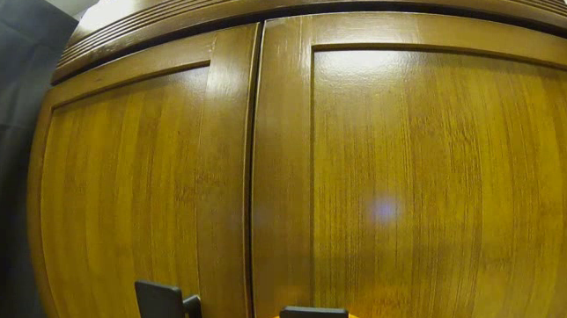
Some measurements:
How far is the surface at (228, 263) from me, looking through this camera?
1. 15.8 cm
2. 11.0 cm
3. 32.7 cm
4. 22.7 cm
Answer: 1. 15.8 cm
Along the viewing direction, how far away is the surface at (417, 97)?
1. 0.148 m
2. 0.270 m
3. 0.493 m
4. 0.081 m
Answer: 1. 0.148 m
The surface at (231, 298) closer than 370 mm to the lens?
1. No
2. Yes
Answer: 2. Yes
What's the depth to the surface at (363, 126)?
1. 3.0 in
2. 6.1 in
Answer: 2. 6.1 in
